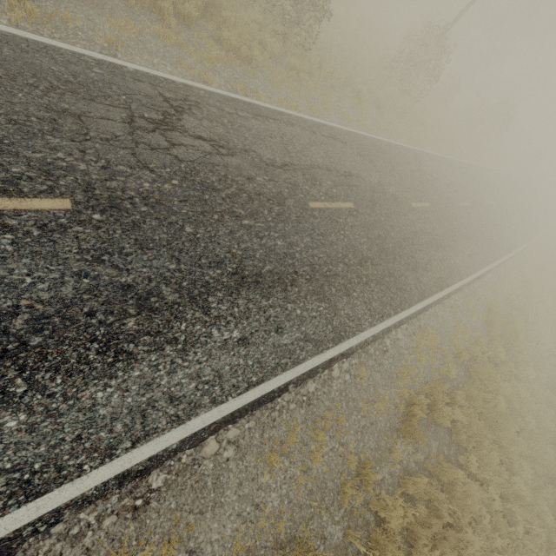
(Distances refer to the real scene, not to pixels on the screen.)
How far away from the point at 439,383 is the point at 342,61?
14480mm

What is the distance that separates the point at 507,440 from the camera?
313 inches

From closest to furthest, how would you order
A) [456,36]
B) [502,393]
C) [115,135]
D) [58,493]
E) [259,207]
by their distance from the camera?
[58,493], [115,135], [259,207], [502,393], [456,36]

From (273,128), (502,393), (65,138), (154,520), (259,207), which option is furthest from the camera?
(502,393)

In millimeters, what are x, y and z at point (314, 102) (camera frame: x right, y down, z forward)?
(1391, -6630, 10477)

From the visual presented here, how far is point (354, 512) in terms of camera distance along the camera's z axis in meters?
4.97

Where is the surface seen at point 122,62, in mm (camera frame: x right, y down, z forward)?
(-3326, -4586, 5930)

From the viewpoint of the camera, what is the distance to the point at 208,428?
162 inches

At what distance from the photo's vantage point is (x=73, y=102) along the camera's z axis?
485 centimetres

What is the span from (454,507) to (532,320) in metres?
11.2

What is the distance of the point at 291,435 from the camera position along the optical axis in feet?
15.9

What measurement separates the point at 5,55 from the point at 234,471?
24.9 feet

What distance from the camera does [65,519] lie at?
3053 millimetres

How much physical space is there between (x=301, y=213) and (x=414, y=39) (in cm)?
1715

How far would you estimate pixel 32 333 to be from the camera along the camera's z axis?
132 inches

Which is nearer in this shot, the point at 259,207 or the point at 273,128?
the point at 259,207

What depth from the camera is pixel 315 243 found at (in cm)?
693

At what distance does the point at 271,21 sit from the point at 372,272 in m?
10.7

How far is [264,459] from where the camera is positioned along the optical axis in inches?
177

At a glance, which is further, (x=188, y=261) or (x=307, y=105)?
(x=307, y=105)

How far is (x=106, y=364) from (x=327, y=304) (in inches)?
172

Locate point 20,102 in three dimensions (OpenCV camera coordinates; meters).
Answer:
(-4.02, -2.73, 4.34)
